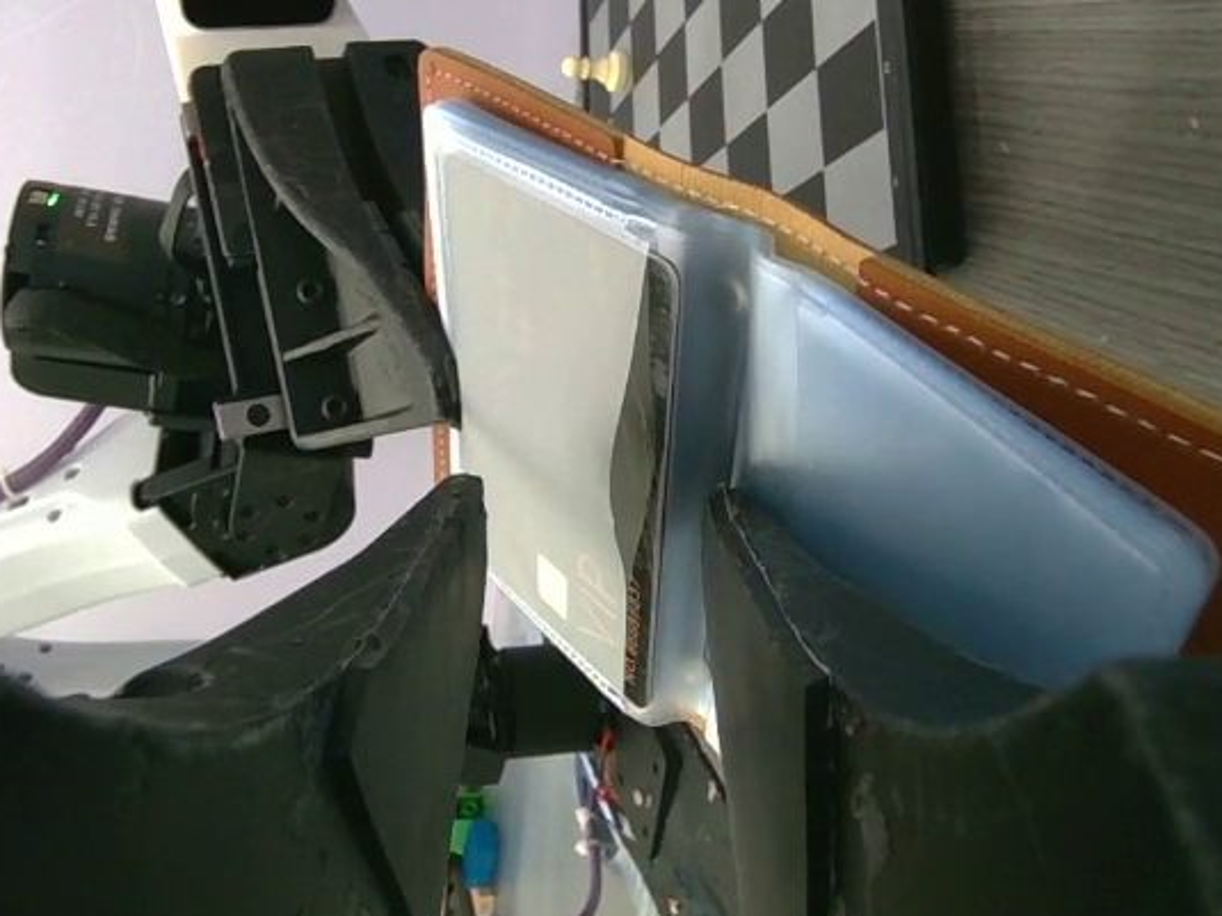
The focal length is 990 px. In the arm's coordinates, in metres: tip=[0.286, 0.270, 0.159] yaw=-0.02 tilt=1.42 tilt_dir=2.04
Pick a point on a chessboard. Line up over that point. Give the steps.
Chessboard: at (766, 5)
Going straight down, the gripper lands at: (612, 499)
Offset right in the picture ≈ -0.157 m, ignoring height (the point only appears right of the landing spot because of the viewpoint)
Offset up in the picture ≈ 0.196 m
Picture right, in the arm's axes = (cos(yaw), sin(yaw)) = (cos(-0.02), sin(-0.02)) = (1.000, -0.020)
Picture up, in the arm's axes = (-sin(yaw), cos(yaw)) = (0.020, 1.000)
Move = offset right × picture right + offset up × picture up = -0.157 × (1.000, -0.020) + 0.196 × (0.020, 1.000) = (-0.153, 0.199) m
Goal = tip + move = (0.286, 0.270) + (-0.153, 0.199) = (0.133, 0.469) m
Length of the move = √((-0.153)² + 0.199²) = 0.251 m
Already lined up (within 0.02 m)? 0.251 ≥ 0.02, so no
